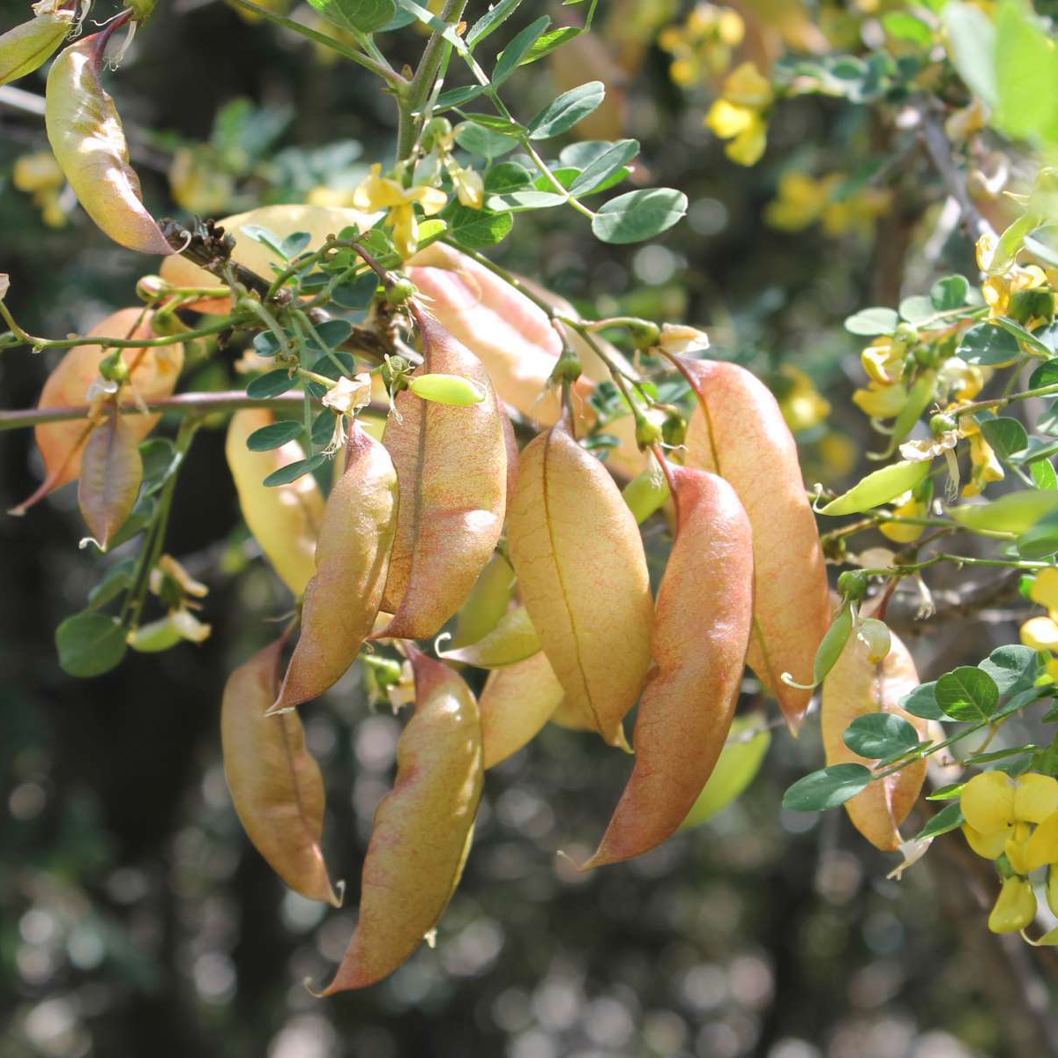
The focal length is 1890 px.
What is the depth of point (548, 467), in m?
0.302
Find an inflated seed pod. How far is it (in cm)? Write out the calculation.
Position in the image: (689, 666)
Endpoints: (644, 852), (726, 483)
Size in the image = √((726 − 644)² + (852 − 483)²) = 378 px
Real size ≈ 5.9 cm
Distance = focal length × real size ÷ size in the image = 1890 × 5.9 ÷ 378 = 29.5 cm
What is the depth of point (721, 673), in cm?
29.5
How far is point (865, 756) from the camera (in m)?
0.304
